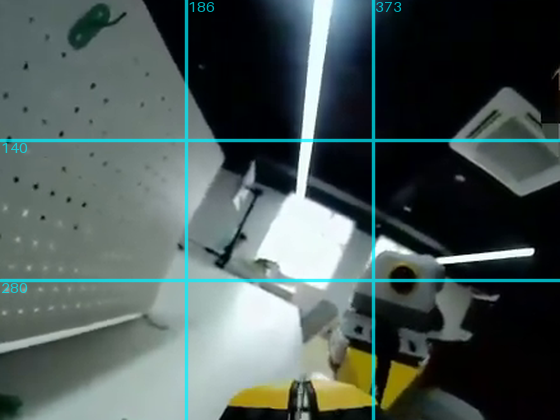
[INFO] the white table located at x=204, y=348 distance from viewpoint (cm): 48
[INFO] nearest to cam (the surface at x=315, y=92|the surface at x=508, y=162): surface at x=508, y=162
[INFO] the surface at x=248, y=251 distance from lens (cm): 517
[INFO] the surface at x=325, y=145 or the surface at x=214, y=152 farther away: surface at x=325, y=145
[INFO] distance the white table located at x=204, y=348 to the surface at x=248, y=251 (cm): 474
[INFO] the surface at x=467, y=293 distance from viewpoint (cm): 472
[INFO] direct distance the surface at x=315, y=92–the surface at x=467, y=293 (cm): 530
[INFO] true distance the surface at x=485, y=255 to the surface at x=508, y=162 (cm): 253
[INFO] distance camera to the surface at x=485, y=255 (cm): 338
